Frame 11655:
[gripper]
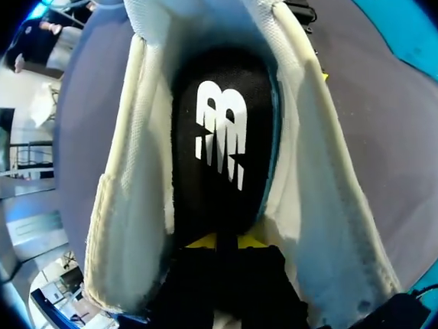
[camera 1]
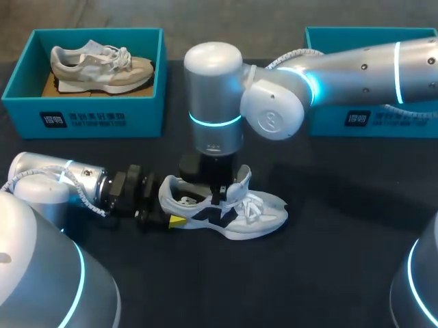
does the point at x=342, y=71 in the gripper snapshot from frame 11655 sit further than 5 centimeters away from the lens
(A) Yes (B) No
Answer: A
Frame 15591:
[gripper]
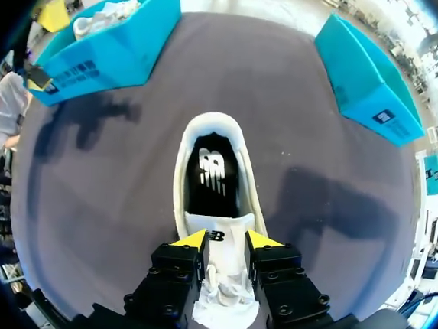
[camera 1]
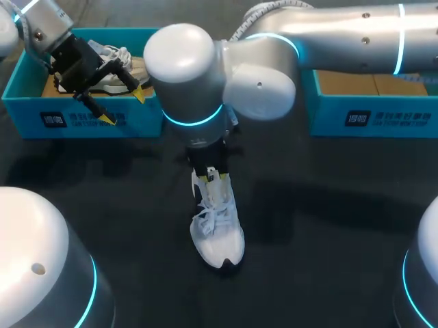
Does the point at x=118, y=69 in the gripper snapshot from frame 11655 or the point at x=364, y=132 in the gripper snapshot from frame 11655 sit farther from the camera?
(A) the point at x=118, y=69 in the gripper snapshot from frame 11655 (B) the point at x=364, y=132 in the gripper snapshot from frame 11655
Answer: A
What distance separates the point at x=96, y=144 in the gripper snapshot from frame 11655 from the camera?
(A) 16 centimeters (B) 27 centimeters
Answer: A
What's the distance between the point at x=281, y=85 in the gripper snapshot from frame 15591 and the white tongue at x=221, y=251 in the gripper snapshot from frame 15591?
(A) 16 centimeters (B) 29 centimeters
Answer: B
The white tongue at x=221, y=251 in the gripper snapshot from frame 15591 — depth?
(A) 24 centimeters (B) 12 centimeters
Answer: B
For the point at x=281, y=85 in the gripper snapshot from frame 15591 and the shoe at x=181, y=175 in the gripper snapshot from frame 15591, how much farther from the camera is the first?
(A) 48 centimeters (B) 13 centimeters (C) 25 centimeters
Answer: B
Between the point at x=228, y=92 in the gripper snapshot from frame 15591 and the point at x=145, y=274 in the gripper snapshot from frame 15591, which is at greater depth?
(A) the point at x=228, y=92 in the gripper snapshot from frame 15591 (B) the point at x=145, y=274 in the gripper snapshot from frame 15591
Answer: A
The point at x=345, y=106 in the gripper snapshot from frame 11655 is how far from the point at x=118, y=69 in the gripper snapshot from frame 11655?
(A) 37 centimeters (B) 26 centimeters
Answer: B
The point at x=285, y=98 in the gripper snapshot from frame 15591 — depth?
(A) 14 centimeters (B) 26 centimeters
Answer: B
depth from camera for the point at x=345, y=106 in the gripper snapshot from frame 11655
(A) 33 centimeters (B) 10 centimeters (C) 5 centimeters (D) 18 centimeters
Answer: B
